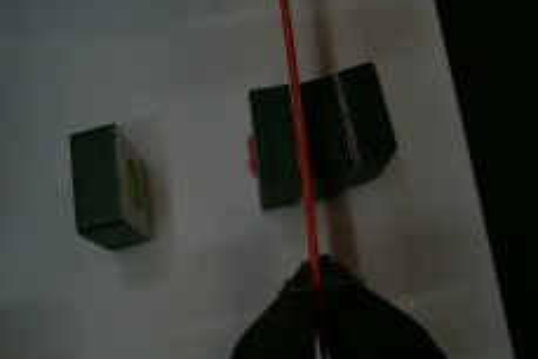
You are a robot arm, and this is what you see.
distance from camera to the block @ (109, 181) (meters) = 0.154
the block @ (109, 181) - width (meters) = 0.031
